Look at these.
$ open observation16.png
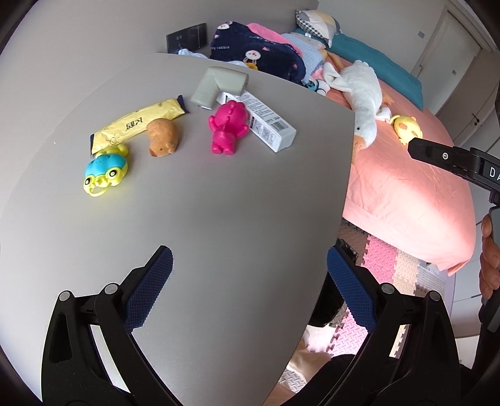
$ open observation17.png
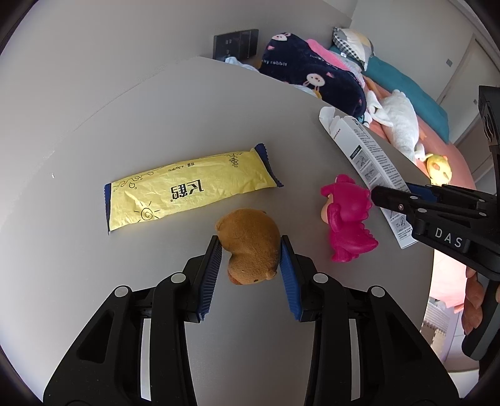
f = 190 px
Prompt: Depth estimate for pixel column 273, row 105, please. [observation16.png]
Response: 26.4 centimeters

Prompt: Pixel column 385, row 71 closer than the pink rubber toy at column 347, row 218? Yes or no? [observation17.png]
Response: no

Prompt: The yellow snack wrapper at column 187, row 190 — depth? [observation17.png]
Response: 13.6 centimeters

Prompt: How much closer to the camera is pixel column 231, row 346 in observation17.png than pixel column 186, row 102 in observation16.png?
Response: 14.5 centimeters

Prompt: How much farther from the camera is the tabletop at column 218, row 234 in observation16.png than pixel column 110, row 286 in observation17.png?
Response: 6.7 centimeters

